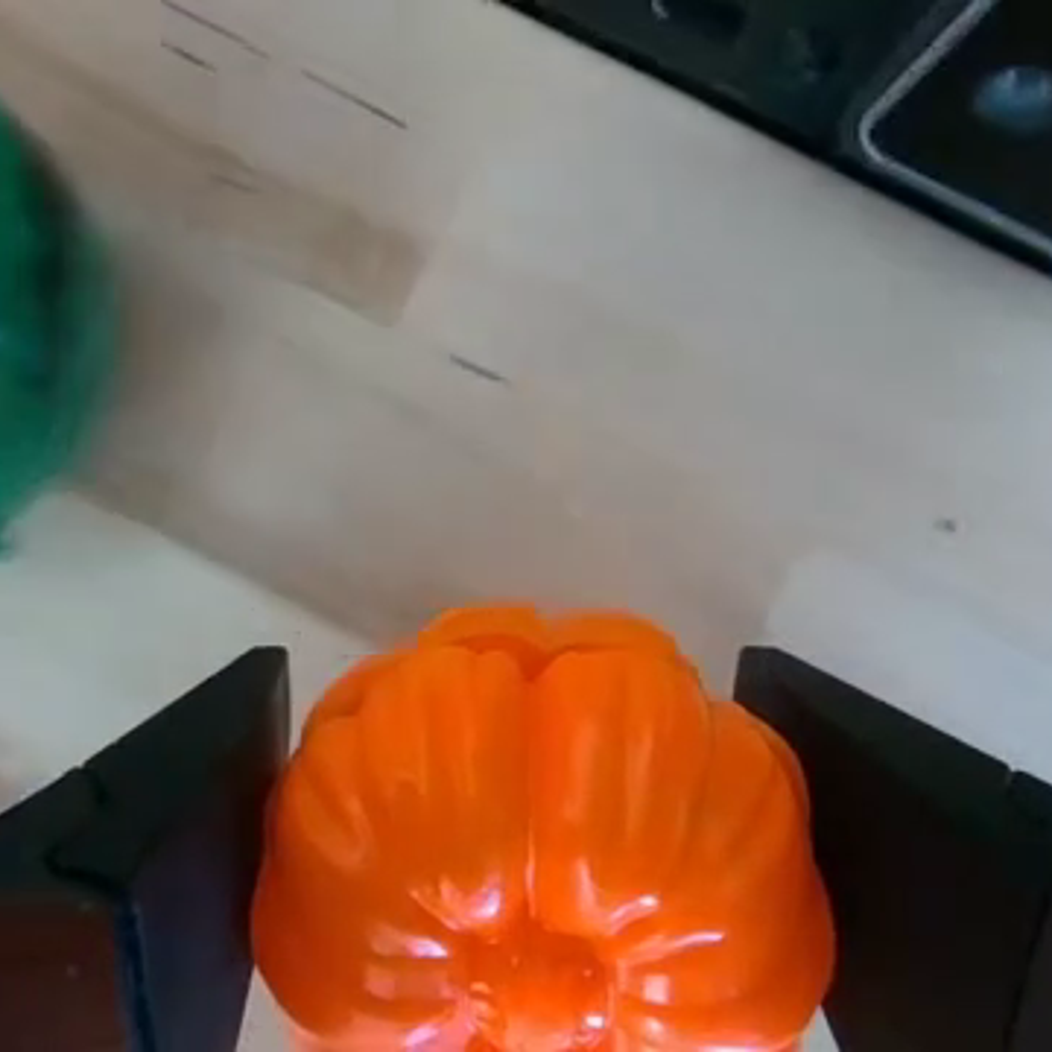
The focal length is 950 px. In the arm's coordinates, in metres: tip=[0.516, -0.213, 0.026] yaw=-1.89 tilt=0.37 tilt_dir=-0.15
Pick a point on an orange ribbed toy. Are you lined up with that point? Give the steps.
Orange ribbed toy: pixel (530, 819)
Spot straight below the gripper: (536, 700)
Error right in the image ≈ -0.002 m
Error up in the image ≈ -0.005 m
Image right, in the arm's axes = (cos(yaw), sin(yaw)) = (cos(-1.89), sin(-1.89)) = (-0.314, -0.949)
Image up, in the arm's axes = (-sin(yaw), cos(yaw)) = (0.949, -0.314)
Move = error right × image right + error up × image up = -0.002 × (-0.314, -0.949) + (-0.005) × (0.949, -0.314) = (-0.004, 0.003) m
Target = tip + move = (0.516, -0.213) + (-0.004, 0.003) = (0.512, -0.210) m
Distance to move = √((-0.004)² + 0.003²) = 0.005 m
Lined up (within 0.02 m)? 0.005 < 0.02, so yes
